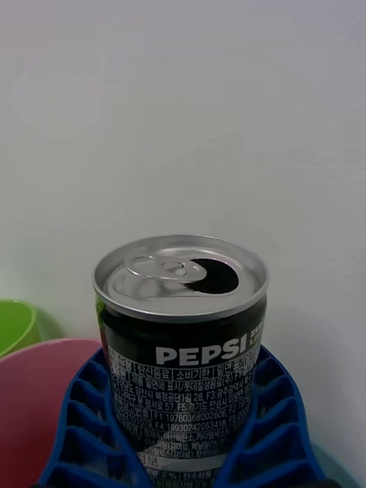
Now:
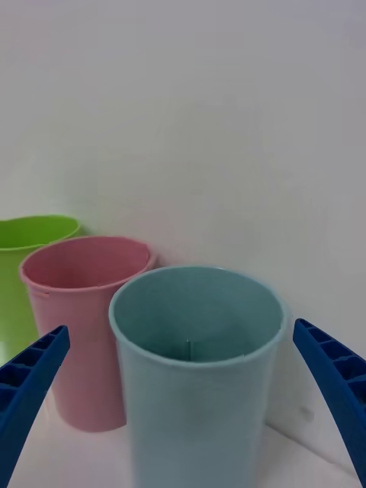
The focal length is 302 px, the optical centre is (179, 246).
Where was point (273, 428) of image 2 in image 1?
out of view
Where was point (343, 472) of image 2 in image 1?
out of view
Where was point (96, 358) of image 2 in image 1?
out of view
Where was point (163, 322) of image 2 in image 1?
out of view
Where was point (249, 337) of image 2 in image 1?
out of view
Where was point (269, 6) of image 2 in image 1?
out of view
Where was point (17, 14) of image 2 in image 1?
out of view
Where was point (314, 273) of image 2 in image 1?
out of view
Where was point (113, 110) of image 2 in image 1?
[56, 158]
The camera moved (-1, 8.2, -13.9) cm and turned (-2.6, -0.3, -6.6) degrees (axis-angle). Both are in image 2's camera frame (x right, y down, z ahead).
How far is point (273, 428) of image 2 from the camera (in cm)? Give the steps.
Same point in image 1: out of view, so can't triangulate
Depth ≈ 40.6 cm
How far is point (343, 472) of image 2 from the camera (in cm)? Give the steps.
Same point in image 1: out of view, so can't triangulate
Depth ≈ 35.3 cm
